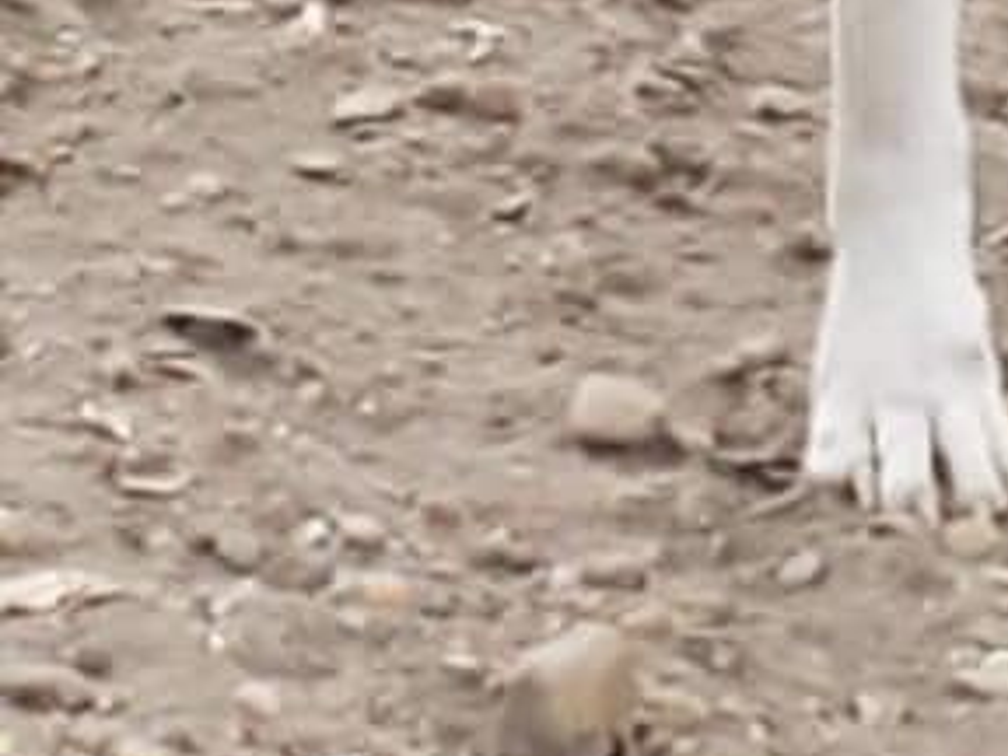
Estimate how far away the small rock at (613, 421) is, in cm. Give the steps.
Edges: (563, 421), (673, 421)
Actual size ≈ 7.7 cm
Apparent size = 673 - 563 = 110 px
Focal length ≈ 6190 px
Depth = focal length · actual size / apparent size = 6190 · 7.7 / 110 = 433.3 cm
